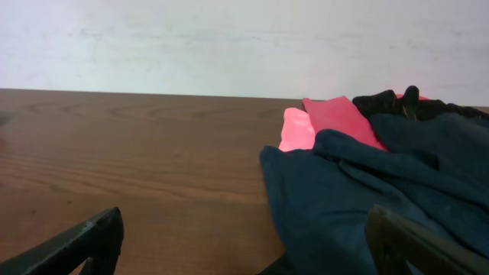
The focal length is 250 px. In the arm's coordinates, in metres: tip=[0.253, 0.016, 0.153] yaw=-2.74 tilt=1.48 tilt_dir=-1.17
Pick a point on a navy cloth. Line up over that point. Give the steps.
Navy cloth: pixel (425, 179)
Going straight down, the gripper lands: below the image
Gap right in the image ≈ 0.206 m
Gap up in the image ≈ 0.154 m
Image right, in the arm's axes = (cos(yaw), sin(yaw)) = (cos(-2.74), sin(-2.74)) = (-0.920, -0.391)
Image up, in the arm's axes = (-sin(yaw), cos(yaw)) = (0.391, -0.920)
Move = gap right × image right + gap up × image up = 0.206 × (-0.920, -0.391) + 0.154 × (0.391, -0.920) = (-0.129, -0.222) m
Target = tip + move = (0.253, 0.016) + (-0.129, -0.222) = (0.124, -0.206) m
Distance to move = √((-0.129)² + (-0.222)²) = 0.257 m
Already lined up (within 0.02 m)? 0.257 ≥ 0.02, so no
